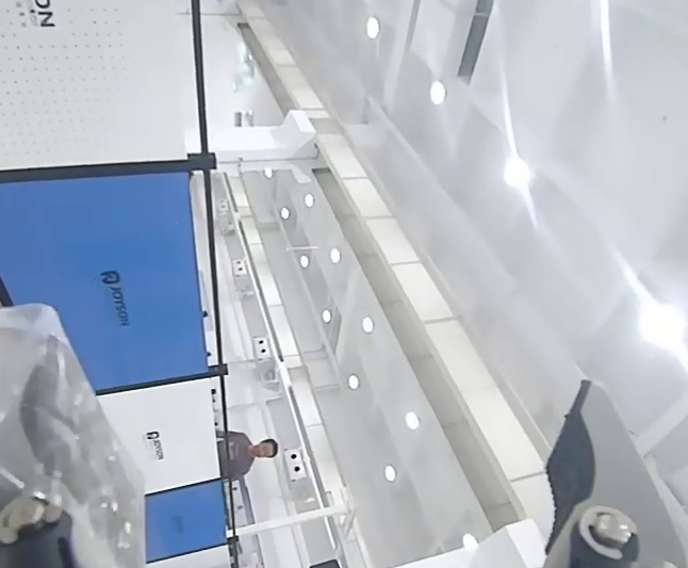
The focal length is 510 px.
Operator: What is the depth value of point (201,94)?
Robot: 2.21 m.
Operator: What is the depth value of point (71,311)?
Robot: 2.64 m.
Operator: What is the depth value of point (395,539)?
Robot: 9.00 m.
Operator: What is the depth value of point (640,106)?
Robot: 6.70 m.
